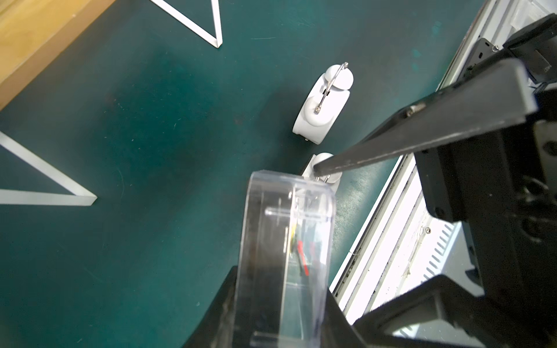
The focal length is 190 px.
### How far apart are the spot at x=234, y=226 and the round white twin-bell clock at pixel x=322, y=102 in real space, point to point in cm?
19.8

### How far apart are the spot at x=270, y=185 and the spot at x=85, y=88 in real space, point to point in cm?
36.3

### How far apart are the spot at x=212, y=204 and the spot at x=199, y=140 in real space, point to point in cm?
9.2

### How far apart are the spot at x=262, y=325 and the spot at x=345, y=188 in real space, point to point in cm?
28.2

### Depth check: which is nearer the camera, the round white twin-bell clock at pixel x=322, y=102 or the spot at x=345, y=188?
round white twin-bell clock at pixel x=322, y=102

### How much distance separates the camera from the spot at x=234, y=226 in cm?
28.5

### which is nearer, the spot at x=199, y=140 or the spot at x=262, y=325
spot at x=262, y=325

